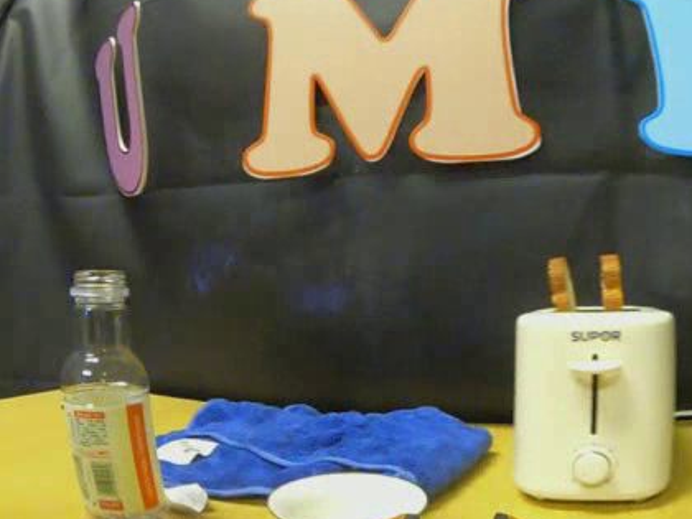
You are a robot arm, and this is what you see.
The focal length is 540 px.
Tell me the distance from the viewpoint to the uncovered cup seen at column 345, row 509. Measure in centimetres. Approximately 29.2 cm.
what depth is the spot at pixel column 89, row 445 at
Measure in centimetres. Approximately 30.6 cm.
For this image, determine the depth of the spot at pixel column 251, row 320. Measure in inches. Approximately 28.9 in.
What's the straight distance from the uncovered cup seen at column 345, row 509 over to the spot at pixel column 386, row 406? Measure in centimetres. Approximately 39.0 cm.
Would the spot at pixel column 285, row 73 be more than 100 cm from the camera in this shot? No.
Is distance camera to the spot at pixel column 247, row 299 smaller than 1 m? Yes.
